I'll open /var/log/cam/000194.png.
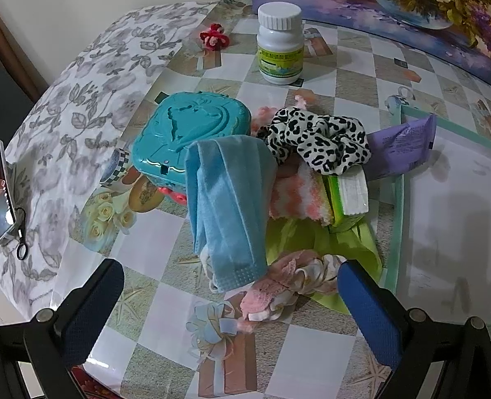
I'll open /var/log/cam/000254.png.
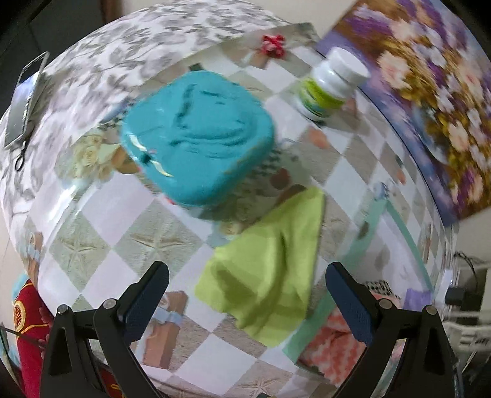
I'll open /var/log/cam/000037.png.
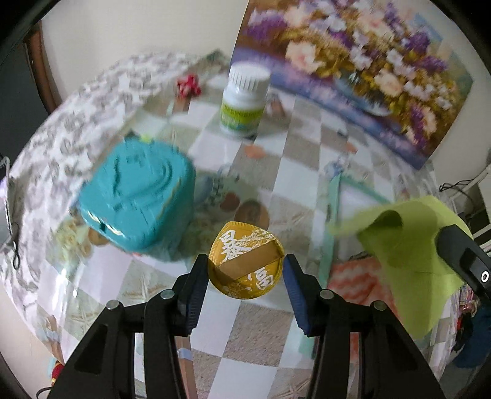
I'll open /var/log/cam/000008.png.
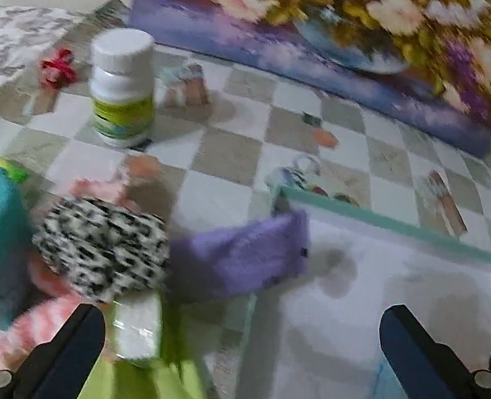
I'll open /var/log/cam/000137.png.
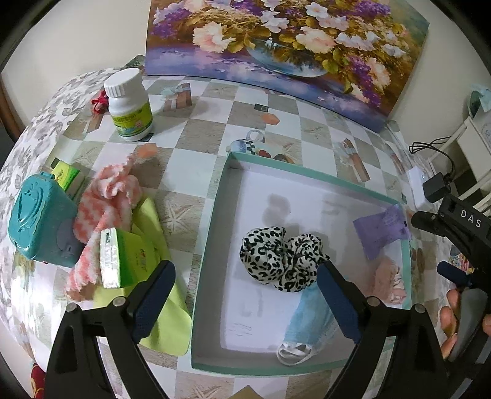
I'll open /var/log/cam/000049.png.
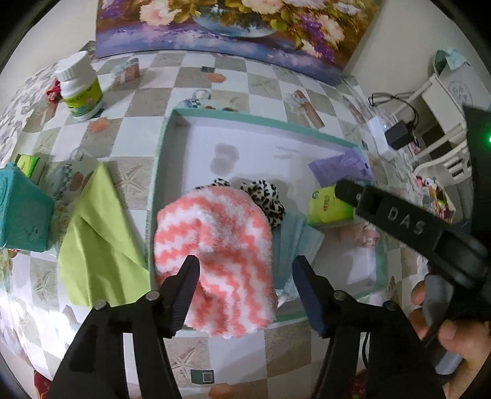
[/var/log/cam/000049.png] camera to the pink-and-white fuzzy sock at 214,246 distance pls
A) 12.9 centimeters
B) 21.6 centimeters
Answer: A
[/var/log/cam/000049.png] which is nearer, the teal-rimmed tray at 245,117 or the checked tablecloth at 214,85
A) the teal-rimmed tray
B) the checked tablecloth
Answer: A
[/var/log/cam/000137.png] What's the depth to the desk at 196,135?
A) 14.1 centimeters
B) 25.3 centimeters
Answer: B
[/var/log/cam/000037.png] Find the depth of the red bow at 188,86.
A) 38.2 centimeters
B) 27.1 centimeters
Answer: B
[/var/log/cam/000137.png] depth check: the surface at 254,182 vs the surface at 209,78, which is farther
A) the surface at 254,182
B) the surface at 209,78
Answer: B
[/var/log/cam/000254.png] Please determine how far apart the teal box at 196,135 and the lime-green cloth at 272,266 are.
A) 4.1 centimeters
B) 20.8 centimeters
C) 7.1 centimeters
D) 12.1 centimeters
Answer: D
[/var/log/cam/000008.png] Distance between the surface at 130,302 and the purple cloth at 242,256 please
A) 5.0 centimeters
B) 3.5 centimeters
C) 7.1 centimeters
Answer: C
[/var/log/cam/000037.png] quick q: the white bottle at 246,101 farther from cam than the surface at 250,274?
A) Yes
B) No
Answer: A
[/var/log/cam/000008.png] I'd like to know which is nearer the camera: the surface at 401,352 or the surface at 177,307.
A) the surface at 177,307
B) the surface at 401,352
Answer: B
